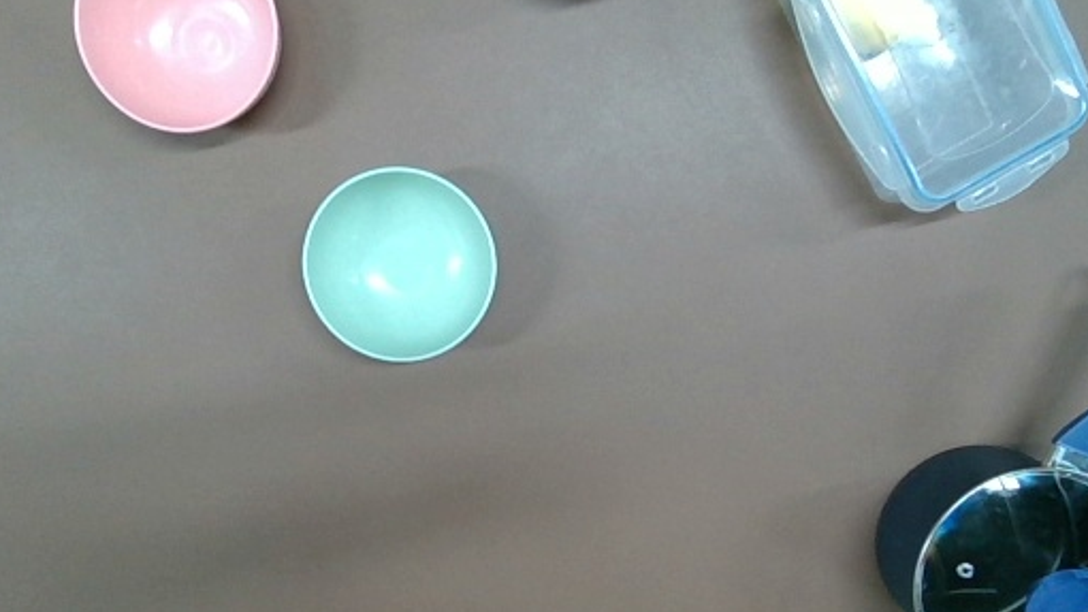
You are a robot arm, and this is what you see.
Query: Hey, how wide's the smooth green bowl at pixel (397,259)?
(a) 31 millimetres
(b) 65 millimetres
(c) 138 millimetres
(d) 293 millimetres
Result: (c) 138 millimetres
